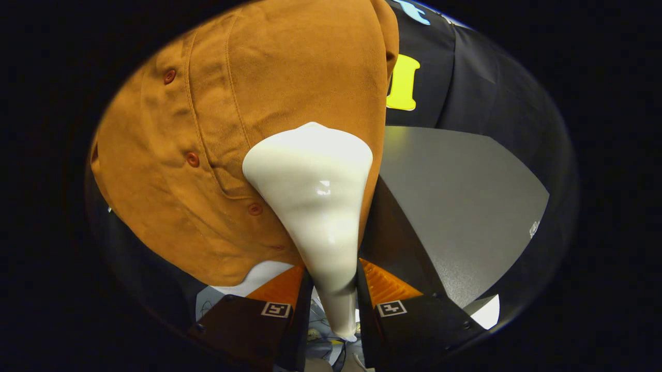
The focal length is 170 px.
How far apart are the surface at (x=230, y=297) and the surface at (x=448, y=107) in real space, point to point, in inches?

41.2

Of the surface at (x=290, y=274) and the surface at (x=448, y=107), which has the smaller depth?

surface at (x=290, y=274)

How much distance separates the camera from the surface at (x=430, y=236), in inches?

5.0

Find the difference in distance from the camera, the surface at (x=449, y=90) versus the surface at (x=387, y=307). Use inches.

19.2

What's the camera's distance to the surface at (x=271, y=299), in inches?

3.0

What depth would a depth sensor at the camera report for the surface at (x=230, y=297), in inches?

2.5

